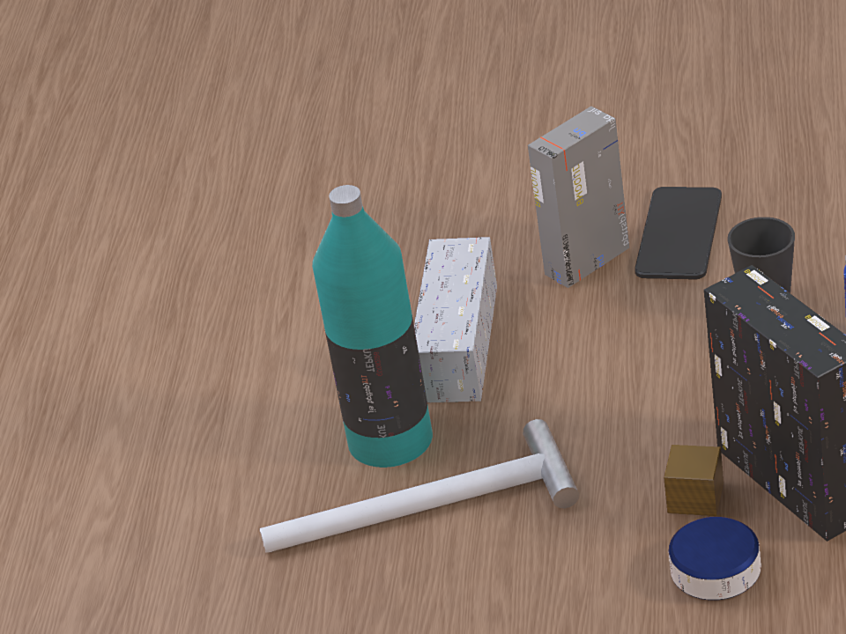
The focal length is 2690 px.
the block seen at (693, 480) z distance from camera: 2.6 meters
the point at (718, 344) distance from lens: 2.6 meters
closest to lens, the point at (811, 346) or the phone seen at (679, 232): The point at (811, 346)
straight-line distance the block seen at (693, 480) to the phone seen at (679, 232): 0.5 meters
